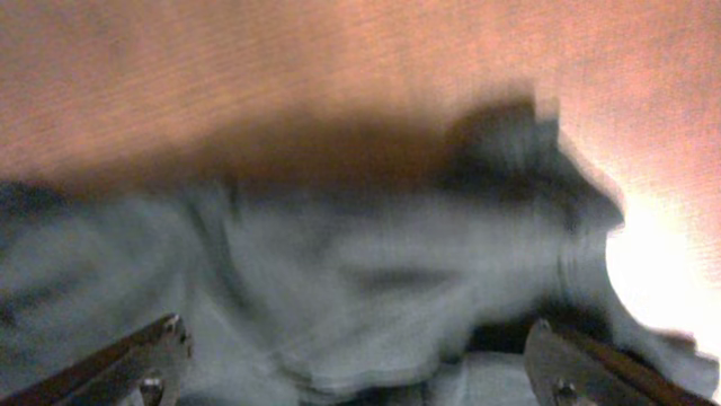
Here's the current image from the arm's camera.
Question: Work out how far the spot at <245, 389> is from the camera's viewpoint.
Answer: 22.9 centimeters from the camera.

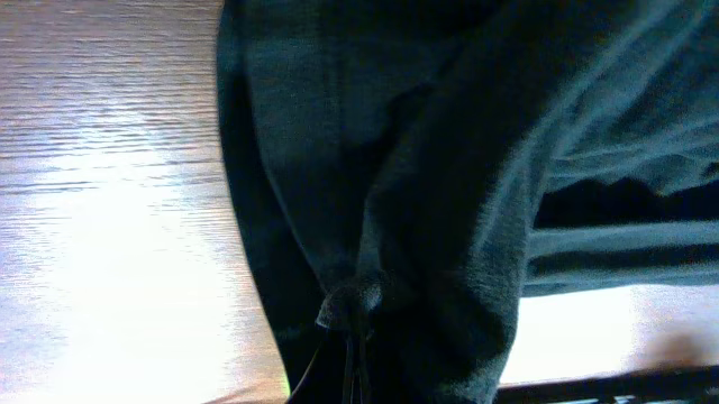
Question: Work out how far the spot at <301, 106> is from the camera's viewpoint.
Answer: 14.3 centimeters from the camera.

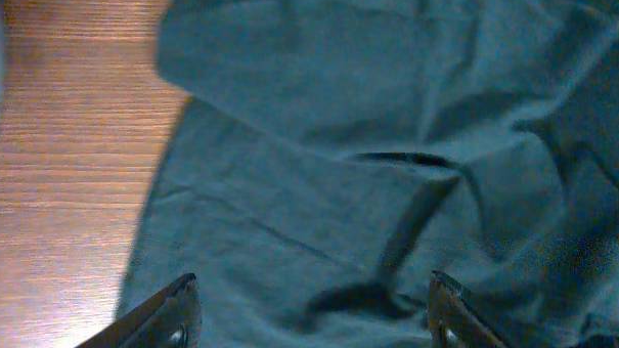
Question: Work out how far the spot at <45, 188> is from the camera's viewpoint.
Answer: 21.1 centimeters from the camera.

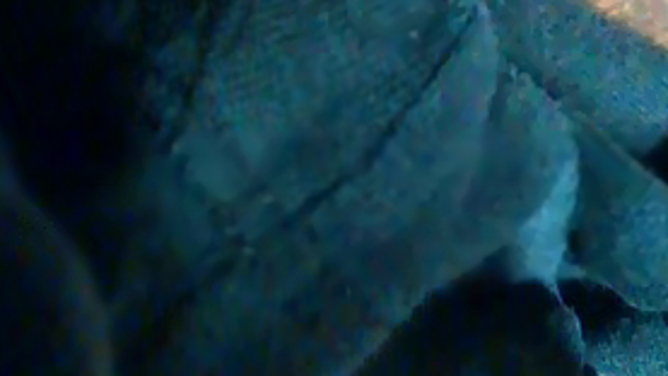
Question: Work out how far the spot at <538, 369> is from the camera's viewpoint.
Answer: 7.3 centimeters from the camera.

